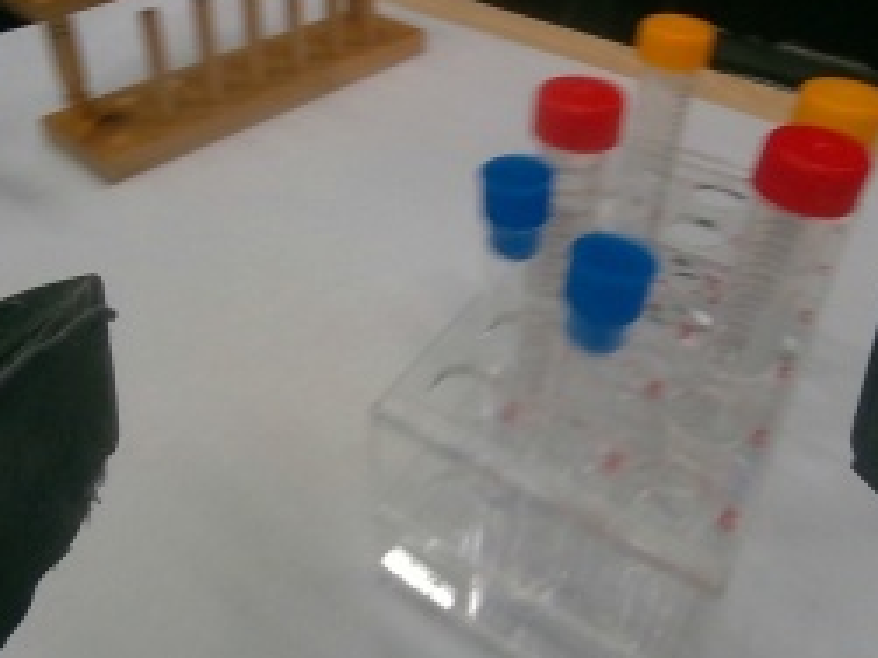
> width of the blue cap located at <613, 264>?
0.5 inches.
> Can u tell how long the blue cap located at <613, 264> is
0.9 inches.
> Which is at a greater distance from the camera, the blue cap located at <613, 264> or the wooden tube rack located at <145, 124>?
The wooden tube rack.
> Checking: how far is the orange cap located at <676, 36> from my camera right now?
8.7 inches.
